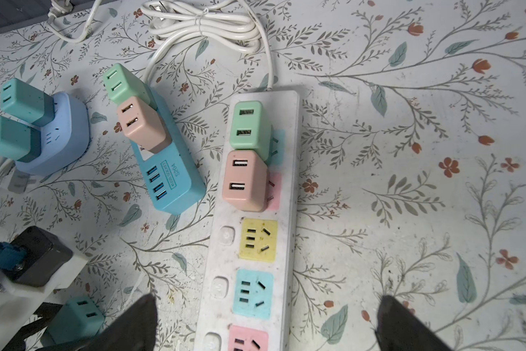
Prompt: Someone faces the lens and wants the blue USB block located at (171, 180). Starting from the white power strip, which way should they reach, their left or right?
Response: right

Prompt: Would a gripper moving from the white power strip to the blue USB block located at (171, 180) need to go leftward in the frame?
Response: yes

